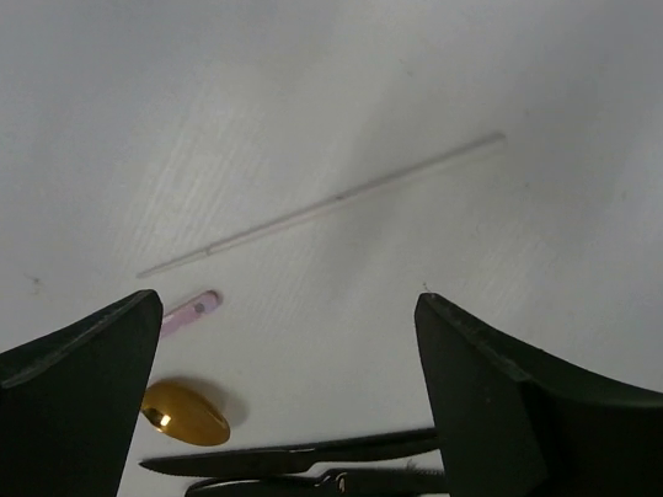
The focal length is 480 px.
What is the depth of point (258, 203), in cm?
28.3
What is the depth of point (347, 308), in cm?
29.5
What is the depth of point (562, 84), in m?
0.252
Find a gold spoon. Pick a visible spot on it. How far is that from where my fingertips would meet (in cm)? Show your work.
Where the fingertips would meet: pixel (286, 303), depth ≈ 14.9 cm
Gold spoon: pixel (178, 412), depth ≈ 30.0 cm
Ahead = object depth - fingertip depth = 30.0 - 14.9 = 15.1 cm
Right of the fingertips ≈ -7.3 cm
Down from the fingertips ≈ 8.6 cm
Straight-line distance = √(ahead² + right² + down²) = √(15.1² + (-7.3)² + 8.6²) = 18.8 cm
